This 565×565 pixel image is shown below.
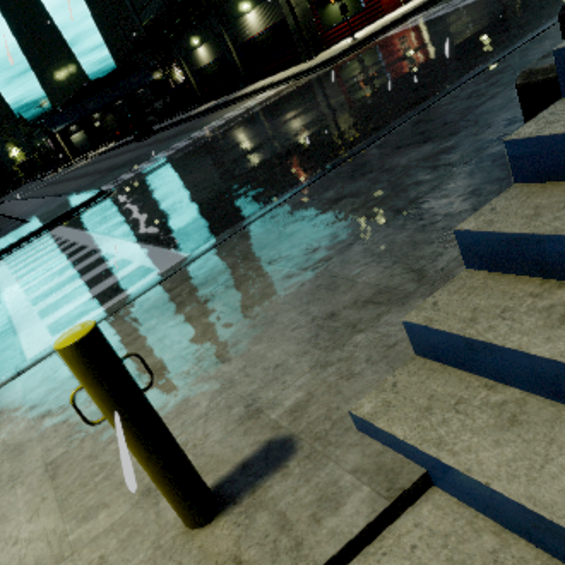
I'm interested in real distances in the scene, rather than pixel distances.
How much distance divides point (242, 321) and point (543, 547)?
3125mm

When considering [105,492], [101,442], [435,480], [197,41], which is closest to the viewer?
[435,480]

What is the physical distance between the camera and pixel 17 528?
3.37 m

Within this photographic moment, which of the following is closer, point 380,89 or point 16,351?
point 16,351

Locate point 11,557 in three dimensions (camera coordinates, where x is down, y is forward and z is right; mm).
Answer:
(1701, 3124, -1682)

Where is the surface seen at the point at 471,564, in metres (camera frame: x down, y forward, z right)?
(1.09, 2.06, 0.72)

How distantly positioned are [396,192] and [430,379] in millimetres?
3482

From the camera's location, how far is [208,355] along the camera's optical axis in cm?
444

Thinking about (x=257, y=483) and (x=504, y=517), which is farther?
(x=257, y=483)

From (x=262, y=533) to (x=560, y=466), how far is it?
1307 millimetres

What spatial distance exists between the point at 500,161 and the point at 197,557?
14.7 ft

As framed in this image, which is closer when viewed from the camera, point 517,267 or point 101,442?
point 517,267

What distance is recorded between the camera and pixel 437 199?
526 cm

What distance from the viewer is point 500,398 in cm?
246

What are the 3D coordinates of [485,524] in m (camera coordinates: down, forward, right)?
(0.99, 2.19, 0.81)

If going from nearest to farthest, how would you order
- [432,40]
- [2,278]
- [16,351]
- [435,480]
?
[435,480], [16,351], [2,278], [432,40]

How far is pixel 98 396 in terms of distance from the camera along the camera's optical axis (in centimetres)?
236

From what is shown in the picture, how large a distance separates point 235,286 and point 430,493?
11.4 ft

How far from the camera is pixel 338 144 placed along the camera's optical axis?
34.8 feet

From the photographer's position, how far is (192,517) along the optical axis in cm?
265

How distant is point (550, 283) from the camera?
104 inches

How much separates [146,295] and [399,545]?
5.03m

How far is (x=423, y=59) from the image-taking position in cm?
1490
